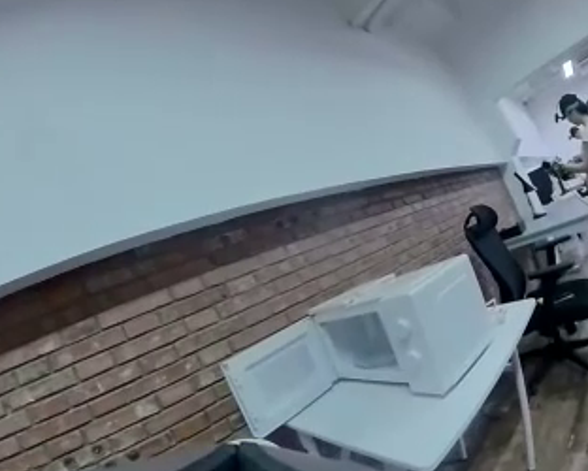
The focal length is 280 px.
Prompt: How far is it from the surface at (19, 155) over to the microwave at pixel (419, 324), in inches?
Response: roughly 45.8 in

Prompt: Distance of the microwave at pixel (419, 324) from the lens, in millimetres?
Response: roughly 578 mm

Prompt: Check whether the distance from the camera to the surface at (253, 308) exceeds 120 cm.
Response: no

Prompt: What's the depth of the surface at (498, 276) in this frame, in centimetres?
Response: roughly 157.5 cm

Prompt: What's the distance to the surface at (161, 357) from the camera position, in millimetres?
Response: roughly 754 mm

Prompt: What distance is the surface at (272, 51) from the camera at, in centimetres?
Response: roughly 142.3 cm

